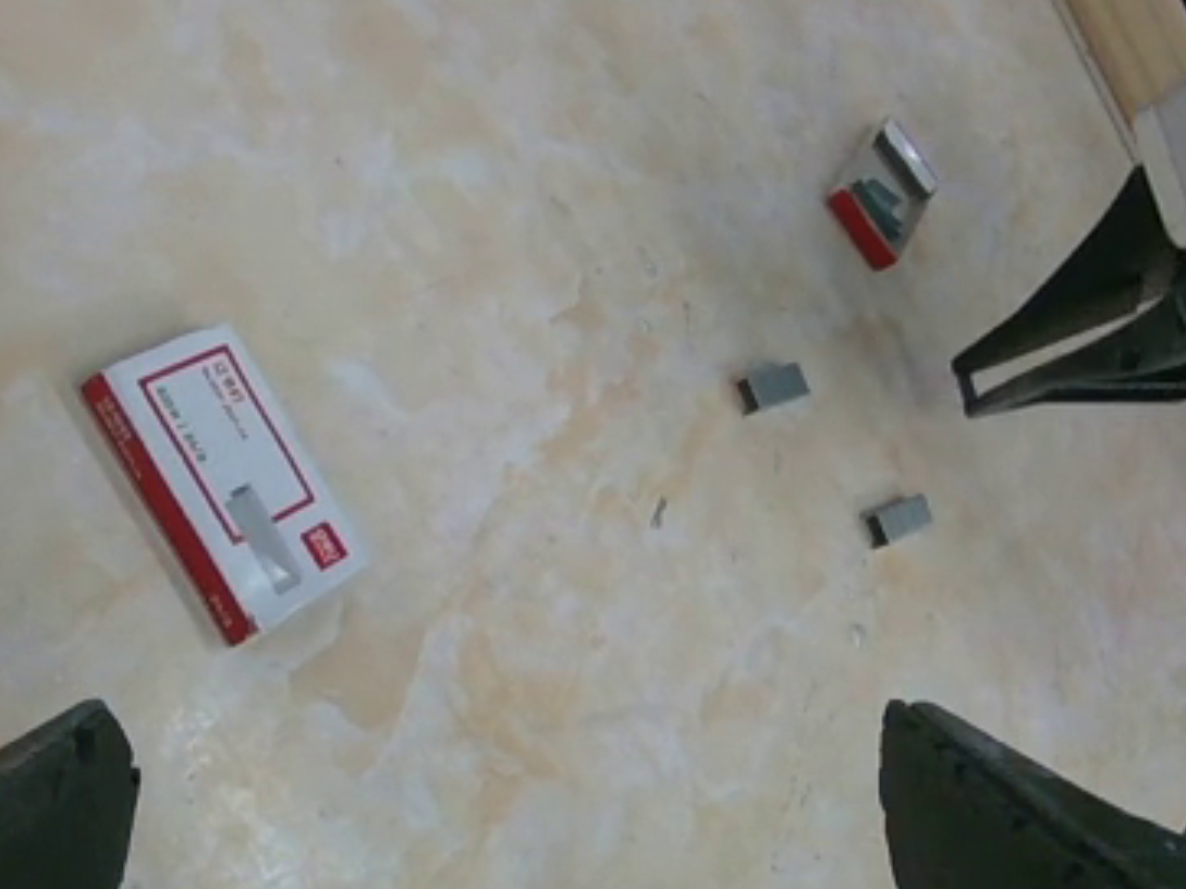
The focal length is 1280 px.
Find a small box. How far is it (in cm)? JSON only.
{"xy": [197, 426], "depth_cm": 29.3}
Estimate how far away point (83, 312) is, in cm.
29.6
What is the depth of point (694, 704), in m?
0.385
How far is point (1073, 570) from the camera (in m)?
0.550
